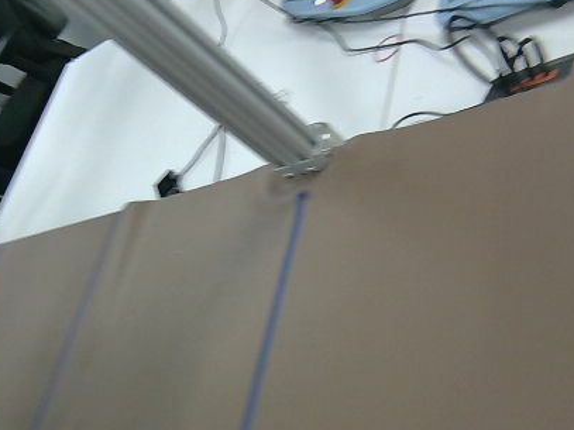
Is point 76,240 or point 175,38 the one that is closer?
point 175,38

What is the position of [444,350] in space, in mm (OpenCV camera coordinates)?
(129, 111, 529)

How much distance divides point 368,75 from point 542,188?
16.74 inches

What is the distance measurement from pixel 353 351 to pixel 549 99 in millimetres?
282

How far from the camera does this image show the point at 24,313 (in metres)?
1.070

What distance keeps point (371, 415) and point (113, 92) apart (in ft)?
3.908

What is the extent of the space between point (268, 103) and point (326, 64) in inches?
14.48

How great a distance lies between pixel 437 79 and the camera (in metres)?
0.820

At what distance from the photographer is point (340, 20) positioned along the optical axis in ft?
3.328

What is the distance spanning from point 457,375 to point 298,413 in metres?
0.160

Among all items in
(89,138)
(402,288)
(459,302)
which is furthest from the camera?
(89,138)

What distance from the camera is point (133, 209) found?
3.263 ft

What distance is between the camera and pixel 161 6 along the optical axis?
582 mm

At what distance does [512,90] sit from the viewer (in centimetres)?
70.6

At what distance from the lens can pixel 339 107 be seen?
0.928 m

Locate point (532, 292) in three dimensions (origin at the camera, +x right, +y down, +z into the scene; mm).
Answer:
(189, 60, 504)

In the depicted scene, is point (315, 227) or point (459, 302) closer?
point (459, 302)

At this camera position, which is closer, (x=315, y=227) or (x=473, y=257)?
(x=473, y=257)

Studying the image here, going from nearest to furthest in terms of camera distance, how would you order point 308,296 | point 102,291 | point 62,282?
point 308,296 → point 102,291 → point 62,282

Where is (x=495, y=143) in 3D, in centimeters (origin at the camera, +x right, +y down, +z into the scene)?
(18.8, -6.5, 59.5)

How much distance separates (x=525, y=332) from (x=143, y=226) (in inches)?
23.81

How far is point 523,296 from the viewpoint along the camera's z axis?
19.96 inches

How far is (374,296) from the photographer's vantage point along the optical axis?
1.977 feet
